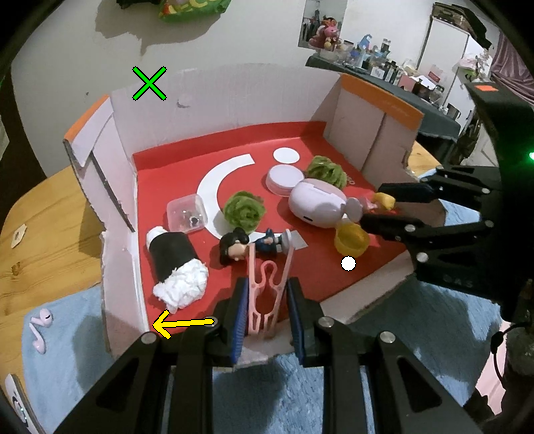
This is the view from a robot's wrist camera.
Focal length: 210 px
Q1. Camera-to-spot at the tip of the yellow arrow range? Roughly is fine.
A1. Approximately 11 centimetres.

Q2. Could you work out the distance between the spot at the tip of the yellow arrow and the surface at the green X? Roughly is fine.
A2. About 21 centimetres apart.

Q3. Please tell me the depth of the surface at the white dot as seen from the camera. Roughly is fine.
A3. The surface at the white dot sits about 16 centimetres away.

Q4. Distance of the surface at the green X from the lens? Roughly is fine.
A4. I'd say 13 centimetres.

